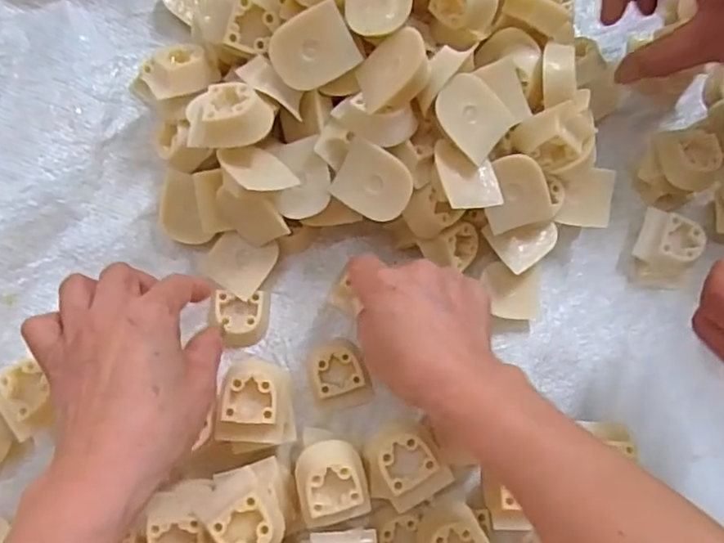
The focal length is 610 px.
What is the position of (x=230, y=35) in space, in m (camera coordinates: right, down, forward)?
(-0.078, -0.141, 0.366)

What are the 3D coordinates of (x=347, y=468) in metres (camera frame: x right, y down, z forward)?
(-0.008, 0.110, 0.344)

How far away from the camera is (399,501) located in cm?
35.5

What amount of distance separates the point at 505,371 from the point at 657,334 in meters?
0.190

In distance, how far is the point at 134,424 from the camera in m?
0.260

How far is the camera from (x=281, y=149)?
1.260 ft

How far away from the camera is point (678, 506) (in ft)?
0.822

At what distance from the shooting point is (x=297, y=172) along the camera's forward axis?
37.7 cm

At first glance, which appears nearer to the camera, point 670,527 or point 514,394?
point 670,527

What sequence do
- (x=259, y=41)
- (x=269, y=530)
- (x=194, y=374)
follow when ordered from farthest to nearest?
(x=259, y=41), (x=269, y=530), (x=194, y=374)

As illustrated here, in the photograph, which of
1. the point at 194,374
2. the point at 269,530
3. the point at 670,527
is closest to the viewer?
the point at 670,527

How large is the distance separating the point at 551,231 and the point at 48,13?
0.374 metres

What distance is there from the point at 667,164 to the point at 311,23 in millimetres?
265

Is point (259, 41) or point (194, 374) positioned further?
point (259, 41)

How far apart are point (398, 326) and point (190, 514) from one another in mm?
160

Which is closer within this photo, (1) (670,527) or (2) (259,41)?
(1) (670,527)

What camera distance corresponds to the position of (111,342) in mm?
276

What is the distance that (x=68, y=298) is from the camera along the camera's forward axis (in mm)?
312

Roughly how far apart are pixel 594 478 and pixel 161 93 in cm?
32.1

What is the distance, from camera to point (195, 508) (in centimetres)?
34.7

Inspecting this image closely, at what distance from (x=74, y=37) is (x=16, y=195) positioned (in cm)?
11.9

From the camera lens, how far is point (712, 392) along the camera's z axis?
1.439 feet

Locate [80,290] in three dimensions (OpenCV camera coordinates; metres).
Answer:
(-0.144, 0.010, 0.314)
